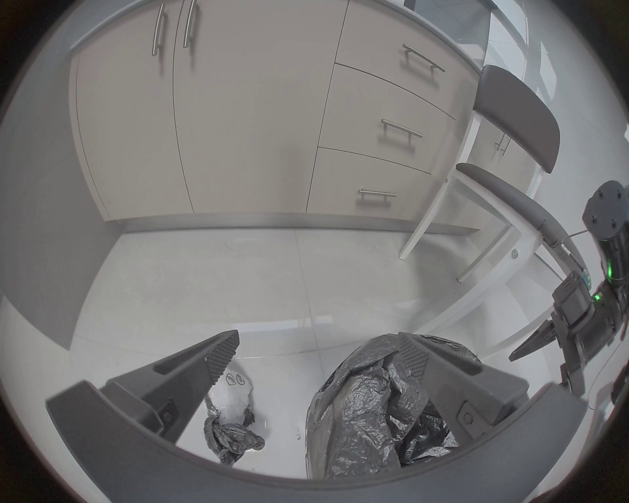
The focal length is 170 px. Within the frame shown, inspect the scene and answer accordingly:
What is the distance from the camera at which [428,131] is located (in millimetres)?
411

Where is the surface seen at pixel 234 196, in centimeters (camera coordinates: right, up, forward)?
(-24.4, 16.9, 47.2)

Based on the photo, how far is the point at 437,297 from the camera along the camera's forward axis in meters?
0.56

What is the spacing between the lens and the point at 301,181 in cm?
48.8

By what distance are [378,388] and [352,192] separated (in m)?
0.54

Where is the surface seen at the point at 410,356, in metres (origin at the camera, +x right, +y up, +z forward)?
(0.049, -0.053, 0.072)

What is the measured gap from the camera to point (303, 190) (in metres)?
0.51

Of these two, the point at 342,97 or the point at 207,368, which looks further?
the point at 342,97

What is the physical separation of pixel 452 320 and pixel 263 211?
59.1 cm

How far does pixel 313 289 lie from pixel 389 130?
521mm

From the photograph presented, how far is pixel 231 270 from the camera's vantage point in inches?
18.98

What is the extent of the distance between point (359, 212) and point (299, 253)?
0.896 feet

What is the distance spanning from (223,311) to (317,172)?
18.35 inches

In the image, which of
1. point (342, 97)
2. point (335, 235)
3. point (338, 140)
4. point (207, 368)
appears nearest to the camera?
point (207, 368)

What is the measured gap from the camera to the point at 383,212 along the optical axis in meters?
0.65

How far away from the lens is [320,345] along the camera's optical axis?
381 millimetres

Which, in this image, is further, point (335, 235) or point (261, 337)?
point (335, 235)

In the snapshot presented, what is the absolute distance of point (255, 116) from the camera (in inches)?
12.87

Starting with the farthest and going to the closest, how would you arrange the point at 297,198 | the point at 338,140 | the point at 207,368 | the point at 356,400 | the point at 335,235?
the point at 335,235 > the point at 297,198 > the point at 338,140 > the point at 356,400 > the point at 207,368

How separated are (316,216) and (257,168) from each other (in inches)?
11.77

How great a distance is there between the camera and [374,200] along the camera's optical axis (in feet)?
1.95

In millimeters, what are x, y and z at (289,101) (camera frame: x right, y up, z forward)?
(-61, 358, 319)
